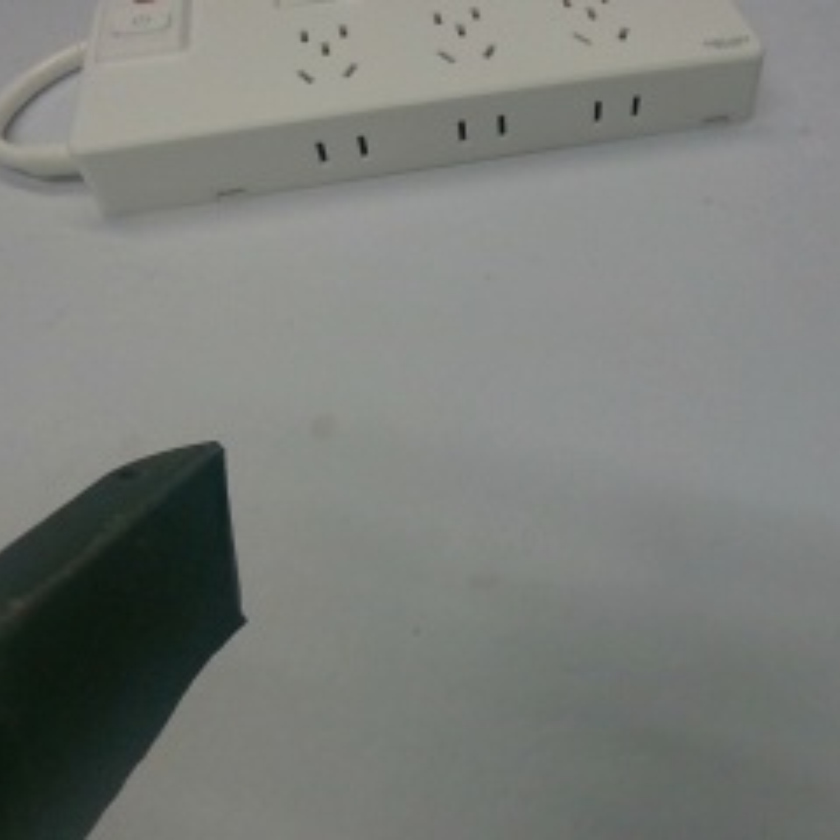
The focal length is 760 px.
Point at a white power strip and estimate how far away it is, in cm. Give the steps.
Location: (246, 96)
Edges: (78, 106), (750, 106)
Size in the image = 750 − 78 = 672 px
Actual size ≈ 21.1 cm
Depth = focal length × actual size ÷ size in the image = 760 × 21.1 ÷ 672 = 23.9 cm
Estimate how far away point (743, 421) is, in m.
0.189
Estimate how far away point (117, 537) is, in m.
0.070
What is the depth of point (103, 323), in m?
0.211
